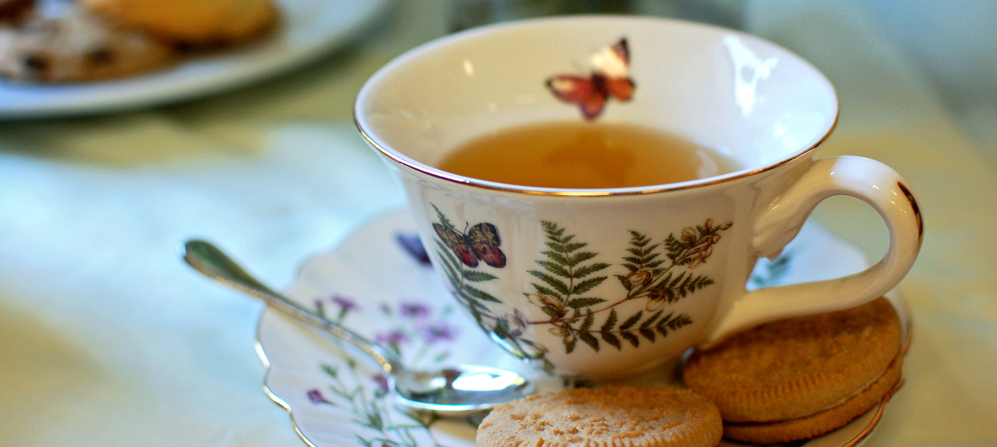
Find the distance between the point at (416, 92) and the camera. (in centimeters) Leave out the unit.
23.0
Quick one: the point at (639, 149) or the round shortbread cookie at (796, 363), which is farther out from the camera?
point at (639, 149)
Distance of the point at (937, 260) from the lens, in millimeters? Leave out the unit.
258
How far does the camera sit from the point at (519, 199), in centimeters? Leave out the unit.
17.5
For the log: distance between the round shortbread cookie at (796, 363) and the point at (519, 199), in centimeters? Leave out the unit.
6.9
